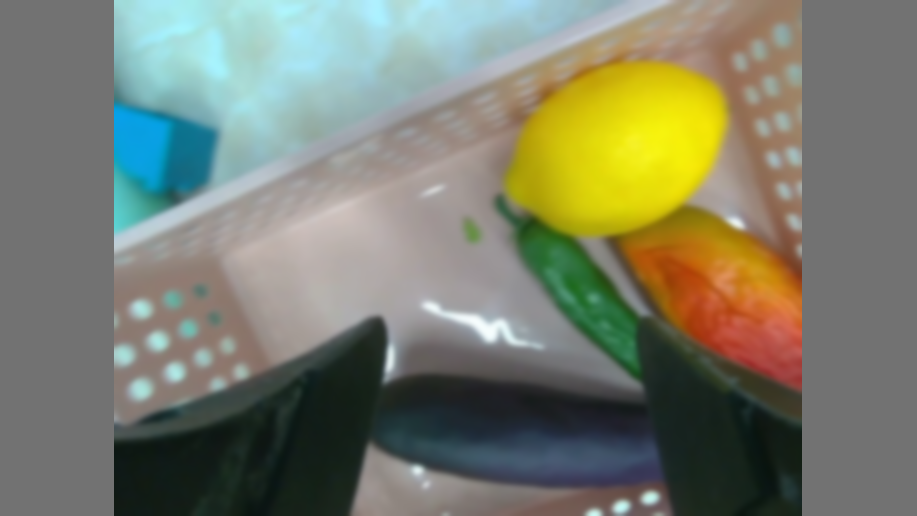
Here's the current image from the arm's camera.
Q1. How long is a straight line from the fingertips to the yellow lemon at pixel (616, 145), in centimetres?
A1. 7.2 cm

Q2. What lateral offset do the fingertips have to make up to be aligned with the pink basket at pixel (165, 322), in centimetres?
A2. left 15.1 cm

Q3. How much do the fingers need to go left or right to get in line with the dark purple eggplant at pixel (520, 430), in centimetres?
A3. right 0.2 cm

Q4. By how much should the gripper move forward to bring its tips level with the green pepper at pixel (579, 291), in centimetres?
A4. 4.2 cm

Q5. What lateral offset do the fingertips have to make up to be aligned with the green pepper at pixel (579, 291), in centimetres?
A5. right 2.8 cm

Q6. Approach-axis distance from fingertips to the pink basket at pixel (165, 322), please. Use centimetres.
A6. 2.8 cm

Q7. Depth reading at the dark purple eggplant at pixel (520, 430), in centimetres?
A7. 20.3 cm

